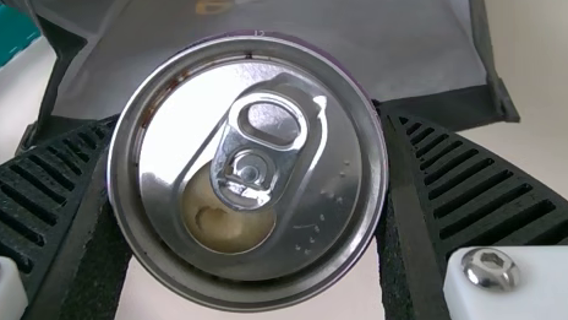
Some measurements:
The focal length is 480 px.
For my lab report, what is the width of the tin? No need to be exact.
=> 5 cm
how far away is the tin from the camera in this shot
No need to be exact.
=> 9 cm
